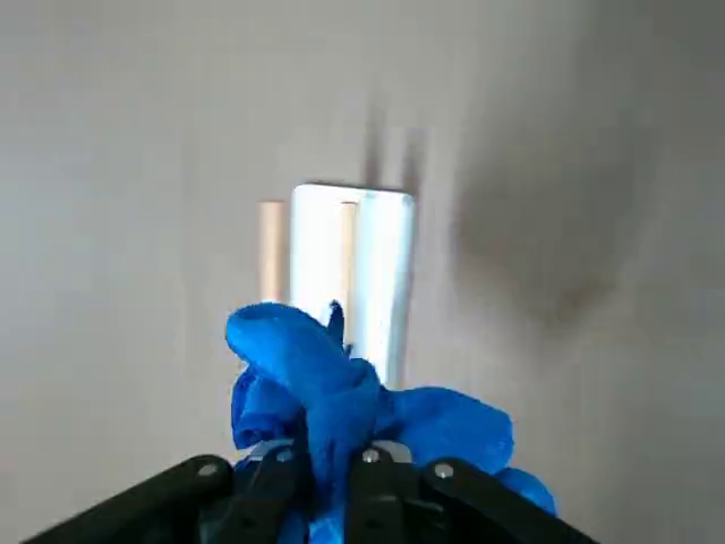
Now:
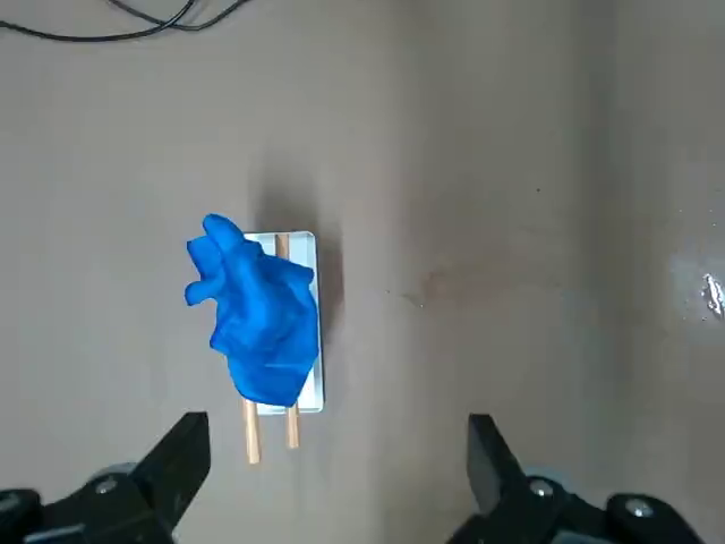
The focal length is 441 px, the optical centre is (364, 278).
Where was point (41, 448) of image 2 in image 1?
[95, 393]
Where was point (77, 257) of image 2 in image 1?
[129, 188]
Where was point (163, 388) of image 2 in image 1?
[215, 362]
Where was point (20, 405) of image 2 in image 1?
[76, 344]
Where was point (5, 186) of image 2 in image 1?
[55, 87]
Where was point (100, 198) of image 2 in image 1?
[154, 113]
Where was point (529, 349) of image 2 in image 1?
out of view
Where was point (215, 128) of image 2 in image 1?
[305, 17]
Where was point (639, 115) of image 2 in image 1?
out of view
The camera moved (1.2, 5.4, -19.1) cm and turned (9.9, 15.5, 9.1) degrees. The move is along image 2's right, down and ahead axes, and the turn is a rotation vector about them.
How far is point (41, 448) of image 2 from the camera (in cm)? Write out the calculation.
Match in image 1: (95, 393)
Lens distortion: small
With the camera's turn undone = (95, 393) rotated by (-9.9, -15.5, -9.1) degrees = (-103, 590)
Shift in x = -103 - 41 = -144 px
Pixels from centre = -103 - 364 = -467 px
Depth = (focal length · move right - pixels from centre · move ahead) / shift = (441 · 1.2 - (-467) · (-19.1)) / (-144) = (529.2 - 8919.7) / (-144) = -8390.5 / (-144) = 58.3 cm
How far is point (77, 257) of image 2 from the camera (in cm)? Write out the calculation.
Match in image 1: (129, 188)
Lens distortion: small
With the camera's turn undone = (129, 188) rotated by (-9.9, -15.5, -9.1) degrees = (-58, 311)
Shift in x = -58 - 77 = -135 px
Pixels from centre = -58 - 364 = -422 px
Depth = (focal length · move right - pixels from centre · move ahead) / shift = (441 · 1.2 - (-422) · (-19.1)) / (-135) = (529.2 - 8060.2) / (-135) = -7531 / (-135) = 55.8 cm
